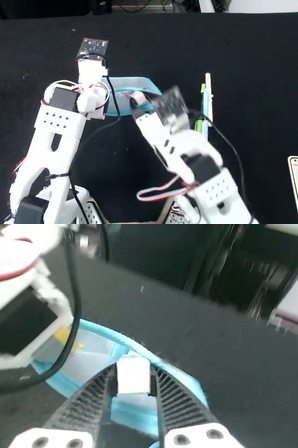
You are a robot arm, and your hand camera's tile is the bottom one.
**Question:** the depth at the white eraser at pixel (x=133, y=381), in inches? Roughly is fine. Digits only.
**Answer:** 5

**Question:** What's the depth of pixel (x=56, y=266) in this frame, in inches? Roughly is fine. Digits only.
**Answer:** 20

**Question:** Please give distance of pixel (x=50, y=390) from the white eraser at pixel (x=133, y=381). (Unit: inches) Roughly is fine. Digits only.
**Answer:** 8

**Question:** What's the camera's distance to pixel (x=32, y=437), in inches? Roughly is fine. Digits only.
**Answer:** 3

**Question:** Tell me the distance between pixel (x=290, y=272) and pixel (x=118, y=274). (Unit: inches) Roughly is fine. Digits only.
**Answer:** 56

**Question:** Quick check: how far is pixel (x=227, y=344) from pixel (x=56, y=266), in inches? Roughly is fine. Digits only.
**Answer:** 16

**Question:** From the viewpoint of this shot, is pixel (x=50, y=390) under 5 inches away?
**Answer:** nope

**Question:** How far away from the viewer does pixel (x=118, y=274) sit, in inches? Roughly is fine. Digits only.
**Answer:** 20

